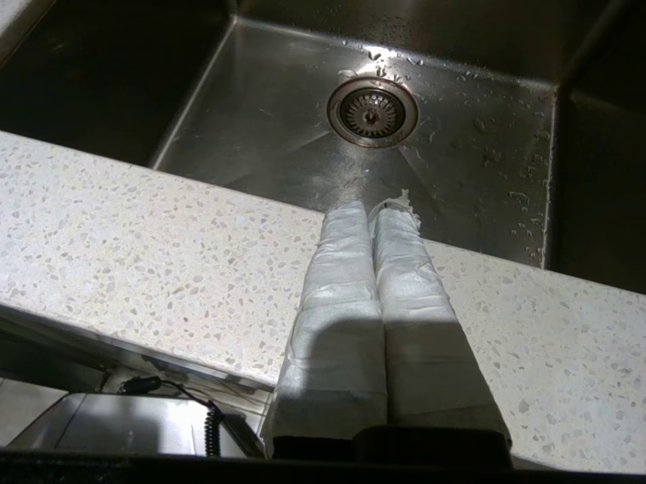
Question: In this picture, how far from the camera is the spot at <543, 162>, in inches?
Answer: 20.7 in

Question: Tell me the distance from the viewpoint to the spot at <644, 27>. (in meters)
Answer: 0.418 m

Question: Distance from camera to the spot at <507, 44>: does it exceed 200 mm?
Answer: Yes

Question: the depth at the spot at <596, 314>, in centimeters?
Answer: 22.6 cm

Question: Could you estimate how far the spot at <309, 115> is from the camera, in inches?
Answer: 22.2 in

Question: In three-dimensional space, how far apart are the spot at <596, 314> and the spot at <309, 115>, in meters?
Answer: 0.425 m

